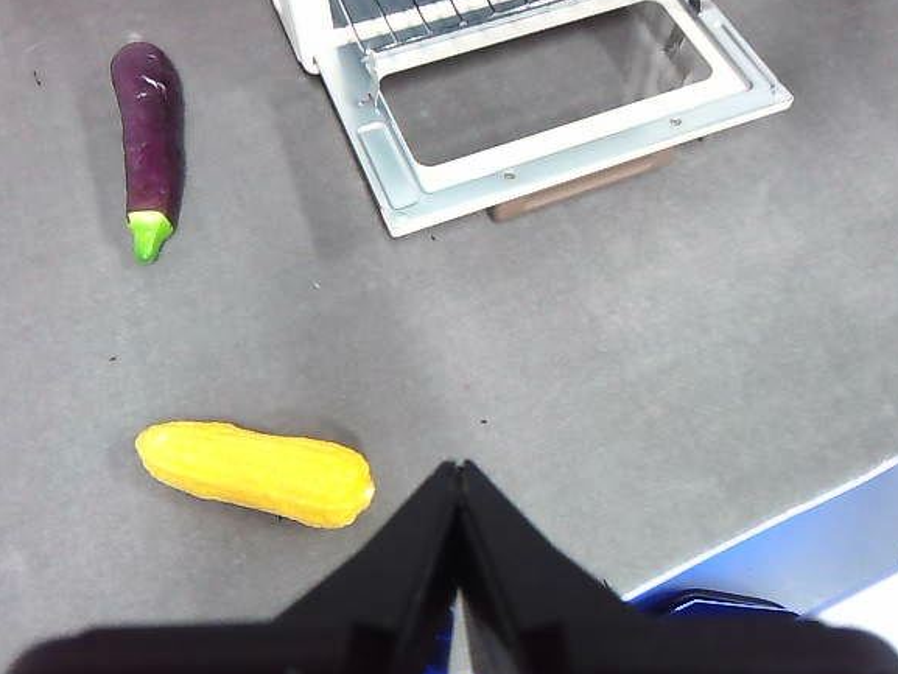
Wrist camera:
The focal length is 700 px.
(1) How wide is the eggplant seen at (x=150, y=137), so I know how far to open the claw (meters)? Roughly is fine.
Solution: About 0.04 m.
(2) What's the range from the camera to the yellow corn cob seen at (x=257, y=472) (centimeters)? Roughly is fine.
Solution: About 38 cm.
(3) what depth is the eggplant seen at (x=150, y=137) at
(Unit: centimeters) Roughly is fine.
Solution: About 48 cm.
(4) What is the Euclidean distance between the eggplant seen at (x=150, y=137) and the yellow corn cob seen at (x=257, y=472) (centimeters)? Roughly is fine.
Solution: About 25 cm.
